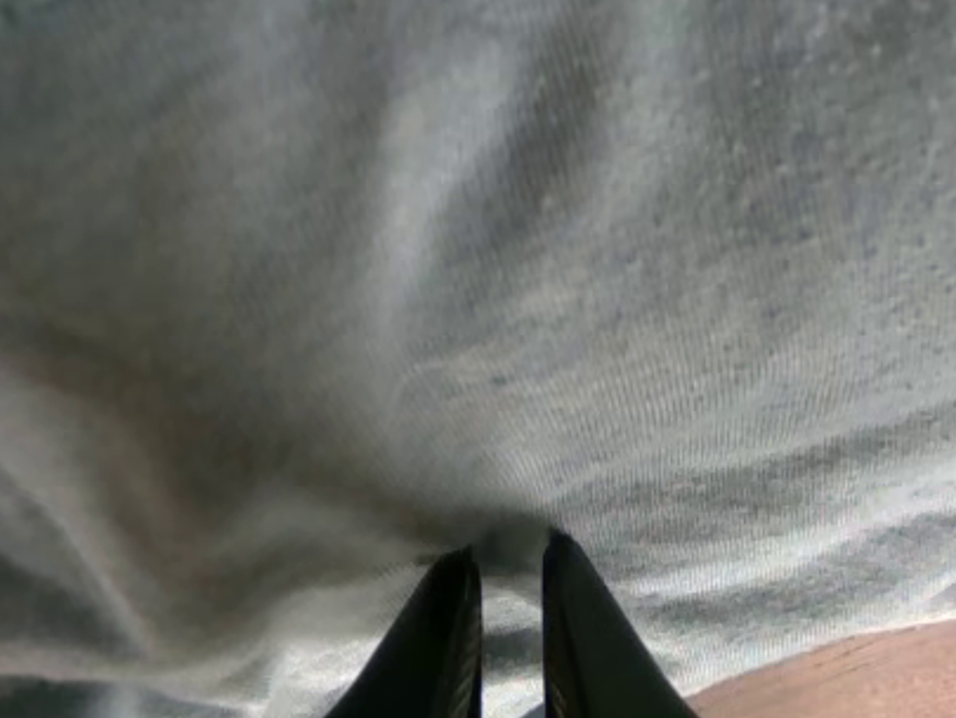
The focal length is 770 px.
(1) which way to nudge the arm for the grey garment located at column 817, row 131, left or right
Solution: right
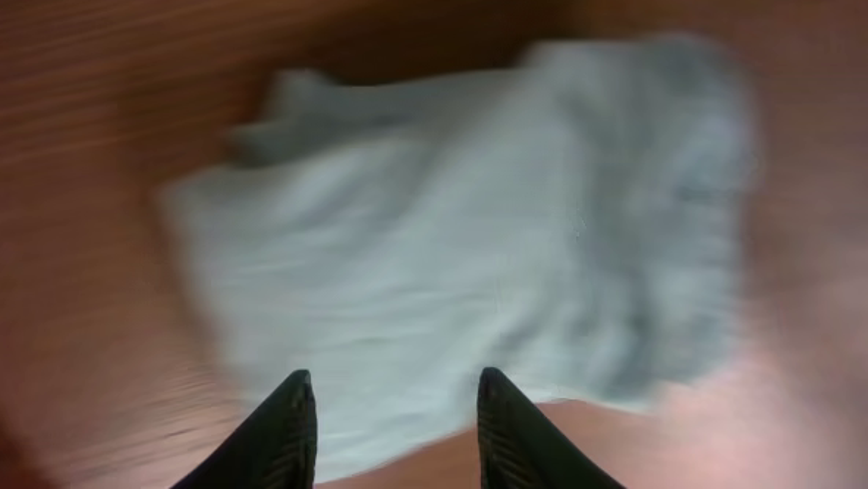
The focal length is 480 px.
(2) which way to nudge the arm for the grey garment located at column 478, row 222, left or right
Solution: right
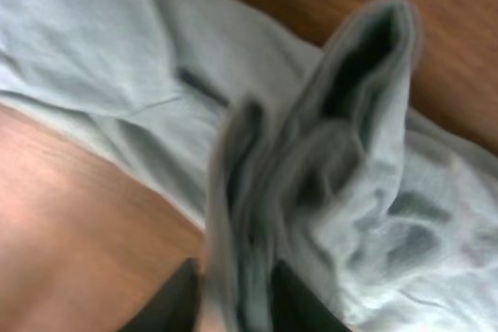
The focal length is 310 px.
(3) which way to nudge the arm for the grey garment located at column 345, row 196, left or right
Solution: right
